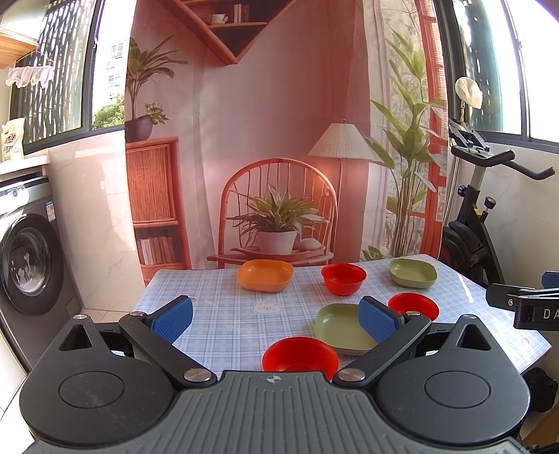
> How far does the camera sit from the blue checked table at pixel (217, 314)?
52.2 cm
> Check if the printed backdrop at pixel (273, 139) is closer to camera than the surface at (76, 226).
Yes
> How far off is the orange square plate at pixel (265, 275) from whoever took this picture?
69.0 cm
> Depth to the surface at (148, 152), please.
72.6 cm
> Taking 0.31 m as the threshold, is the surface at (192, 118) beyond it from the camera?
Yes
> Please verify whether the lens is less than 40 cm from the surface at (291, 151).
No
